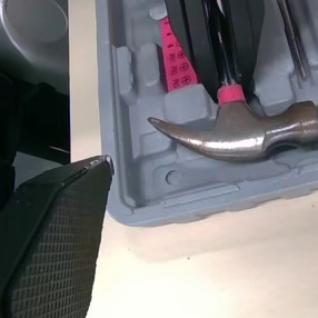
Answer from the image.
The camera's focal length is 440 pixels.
distant one of the spot at pixel (x=262, y=91), the spot at pixel (x=134, y=32): the spot at pixel (x=134, y=32)
shallower of the spot at pixel (x=196, y=165) and the spot at pixel (x=155, y=28): the spot at pixel (x=196, y=165)
the spot at pixel (x=70, y=268)-the spot at pixel (x=192, y=61) closer to camera: the spot at pixel (x=70, y=268)
distance camera to the spot at pixel (x=83, y=246): 85 mm
the spot at pixel (x=262, y=91) / the spot at pixel (x=83, y=246) distance: 140 mm
